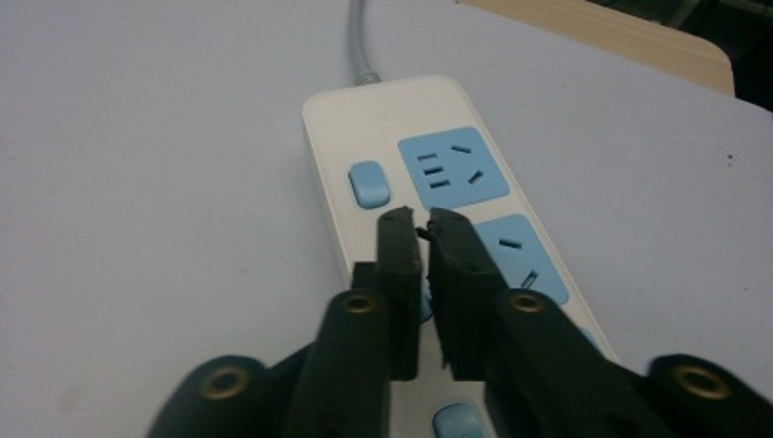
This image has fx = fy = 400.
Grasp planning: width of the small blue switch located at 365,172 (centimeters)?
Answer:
1.2 centimeters wide.
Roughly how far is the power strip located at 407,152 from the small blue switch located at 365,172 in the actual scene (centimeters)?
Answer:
Roughly 2.0 centimeters in a straight line.
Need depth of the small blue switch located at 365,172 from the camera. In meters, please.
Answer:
Somewhere near 0.142 meters.
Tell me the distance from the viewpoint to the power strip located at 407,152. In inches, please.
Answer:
About 5.9 inches from the camera.
